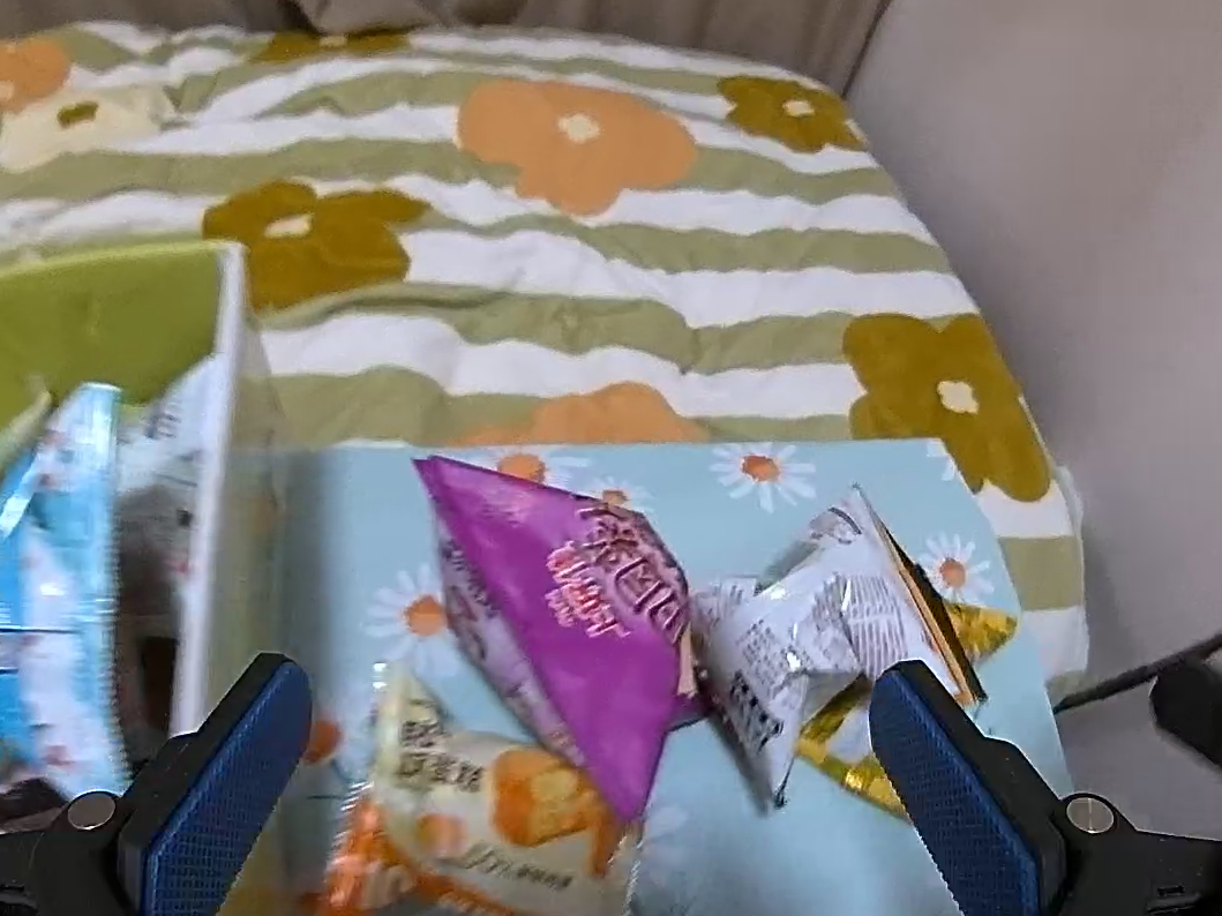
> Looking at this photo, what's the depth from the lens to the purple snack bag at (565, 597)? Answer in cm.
Roughly 24 cm.
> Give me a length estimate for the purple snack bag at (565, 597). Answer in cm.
I'd say 12 cm.
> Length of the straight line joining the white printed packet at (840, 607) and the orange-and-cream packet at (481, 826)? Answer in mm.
The distance is about 152 mm.
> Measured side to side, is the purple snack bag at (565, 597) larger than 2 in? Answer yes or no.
Yes
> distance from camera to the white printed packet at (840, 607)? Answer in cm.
About 25 cm.
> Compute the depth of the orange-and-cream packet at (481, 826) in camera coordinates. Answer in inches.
Close to 9 in.
